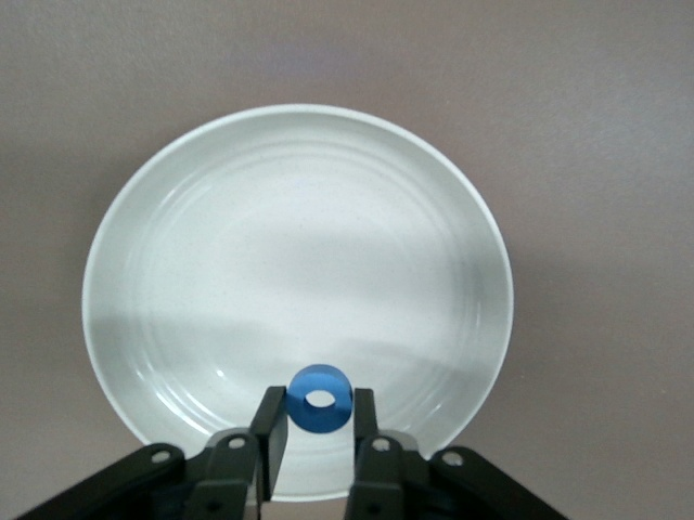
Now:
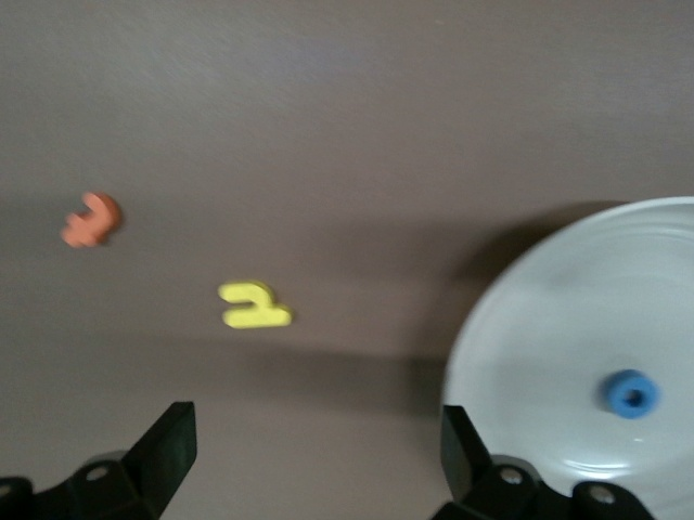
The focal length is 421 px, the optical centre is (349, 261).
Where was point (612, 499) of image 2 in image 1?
on the gripper
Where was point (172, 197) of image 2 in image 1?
out of view
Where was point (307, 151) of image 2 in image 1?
out of view
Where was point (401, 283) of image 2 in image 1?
[65, 174]
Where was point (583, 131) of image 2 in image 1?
[268, 34]
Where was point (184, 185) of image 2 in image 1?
out of view
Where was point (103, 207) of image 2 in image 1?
out of view
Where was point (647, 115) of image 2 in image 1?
[334, 30]
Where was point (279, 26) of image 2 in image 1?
out of view
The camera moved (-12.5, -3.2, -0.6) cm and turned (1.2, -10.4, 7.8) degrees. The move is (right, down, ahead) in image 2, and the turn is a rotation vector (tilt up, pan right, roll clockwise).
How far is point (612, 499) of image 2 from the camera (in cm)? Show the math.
In image 1: it moves with the camera, so can't triangulate
Depth by eye ~ 9.3 cm
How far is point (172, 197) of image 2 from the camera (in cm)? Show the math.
In image 1: out of view, so can't triangulate
Depth by eye ~ 21.4 cm
